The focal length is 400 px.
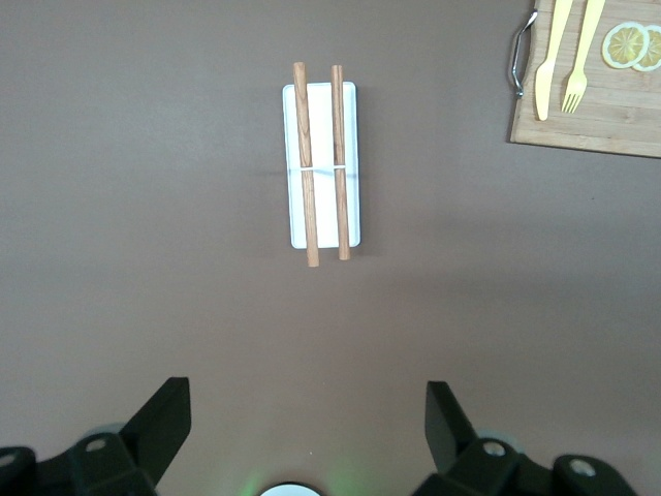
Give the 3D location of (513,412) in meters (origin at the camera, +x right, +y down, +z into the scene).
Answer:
(0.311, 0.277, 0.686)

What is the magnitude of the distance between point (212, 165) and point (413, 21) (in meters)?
0.360

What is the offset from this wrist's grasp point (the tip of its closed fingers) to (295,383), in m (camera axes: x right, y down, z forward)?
(-0.054, 0.160, 0.512)

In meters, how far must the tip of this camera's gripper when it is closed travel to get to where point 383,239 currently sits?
0.480

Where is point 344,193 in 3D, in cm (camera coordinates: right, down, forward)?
(1.4, -7.6, 51.7)

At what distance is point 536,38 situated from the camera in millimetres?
561

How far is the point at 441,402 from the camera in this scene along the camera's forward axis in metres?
0.131

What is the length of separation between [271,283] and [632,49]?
625 millimetres

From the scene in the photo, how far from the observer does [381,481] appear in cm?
71.3

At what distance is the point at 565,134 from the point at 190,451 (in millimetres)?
801

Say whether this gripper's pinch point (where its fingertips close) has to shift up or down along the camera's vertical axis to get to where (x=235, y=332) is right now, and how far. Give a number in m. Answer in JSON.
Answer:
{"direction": "down", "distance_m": 0.069}

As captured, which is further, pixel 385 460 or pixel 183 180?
pixel 385 460

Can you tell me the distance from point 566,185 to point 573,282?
0.516 feet

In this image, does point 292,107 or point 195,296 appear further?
point 195,296

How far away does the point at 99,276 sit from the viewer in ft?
2.098

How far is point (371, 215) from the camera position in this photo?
2.037 feet

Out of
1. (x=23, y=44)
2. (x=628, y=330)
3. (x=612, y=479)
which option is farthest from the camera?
(x=628, y=330)

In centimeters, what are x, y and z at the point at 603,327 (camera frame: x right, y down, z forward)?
(44.6, 12.3, 65.6)

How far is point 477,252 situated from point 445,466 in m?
0.548

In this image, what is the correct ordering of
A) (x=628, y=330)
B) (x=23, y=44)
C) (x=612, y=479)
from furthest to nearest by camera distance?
(x=628, y=330)
(x=23, y=44)
(x=612, y=479)

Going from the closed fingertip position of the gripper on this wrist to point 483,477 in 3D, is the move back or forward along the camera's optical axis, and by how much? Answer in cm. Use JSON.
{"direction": "back", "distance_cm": 7.1}

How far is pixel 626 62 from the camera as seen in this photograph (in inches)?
22.15

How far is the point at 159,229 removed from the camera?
62.5cm

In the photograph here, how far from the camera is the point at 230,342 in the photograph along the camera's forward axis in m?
0.662

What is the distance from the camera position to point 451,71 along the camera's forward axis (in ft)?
1.899

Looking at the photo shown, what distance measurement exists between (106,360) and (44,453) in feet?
0.718
